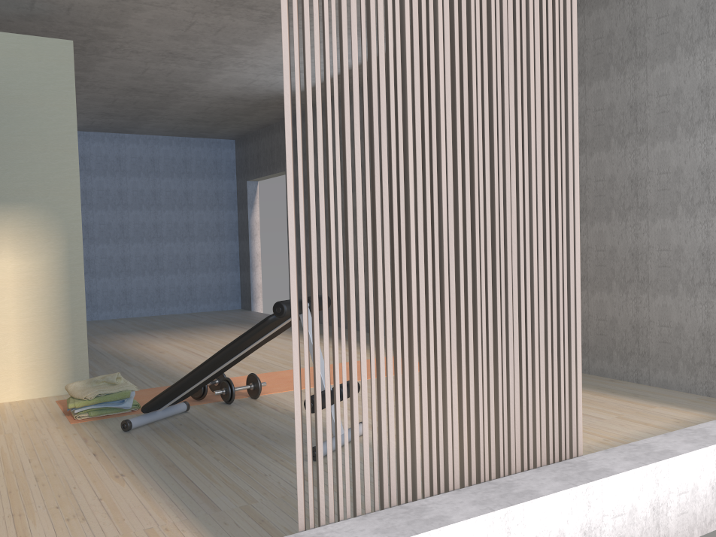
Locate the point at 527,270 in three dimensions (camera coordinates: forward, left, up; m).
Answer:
(2.18, -0.55, -0.01)

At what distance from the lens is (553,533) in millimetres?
1968

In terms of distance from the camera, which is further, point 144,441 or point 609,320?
point 609,320

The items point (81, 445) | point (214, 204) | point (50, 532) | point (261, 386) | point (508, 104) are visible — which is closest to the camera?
point (508, 104)

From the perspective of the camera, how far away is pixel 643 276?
178 inches

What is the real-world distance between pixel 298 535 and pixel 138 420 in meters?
2.32

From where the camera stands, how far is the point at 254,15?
5066 millimetres

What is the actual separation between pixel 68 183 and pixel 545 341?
12.3ft

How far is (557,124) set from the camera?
2.24 metres

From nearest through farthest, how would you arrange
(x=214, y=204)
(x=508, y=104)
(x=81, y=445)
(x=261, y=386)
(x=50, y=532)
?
(x=508, y=104), (x=50, y=532), (x=81, y=445), (x=261, y=386), (x=214, y=204)

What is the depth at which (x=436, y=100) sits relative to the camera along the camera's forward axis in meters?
2.02

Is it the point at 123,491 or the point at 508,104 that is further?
the point at 123,491

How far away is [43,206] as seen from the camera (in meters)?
4.65

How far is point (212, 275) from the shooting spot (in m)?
10.7

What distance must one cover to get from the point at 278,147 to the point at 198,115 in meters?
1.21

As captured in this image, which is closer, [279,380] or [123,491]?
[123,491]

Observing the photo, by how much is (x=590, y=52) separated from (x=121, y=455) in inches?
160

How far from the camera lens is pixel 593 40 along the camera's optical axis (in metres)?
4.79

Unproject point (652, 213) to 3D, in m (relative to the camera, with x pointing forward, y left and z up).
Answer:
(4.44, -1.95, 0.37)

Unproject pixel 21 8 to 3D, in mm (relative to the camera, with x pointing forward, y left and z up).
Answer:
(4768, 2409, 1859)

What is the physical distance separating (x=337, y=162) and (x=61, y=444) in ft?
8.43

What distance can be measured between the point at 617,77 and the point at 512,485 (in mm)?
3515

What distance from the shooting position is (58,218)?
4.70 metres
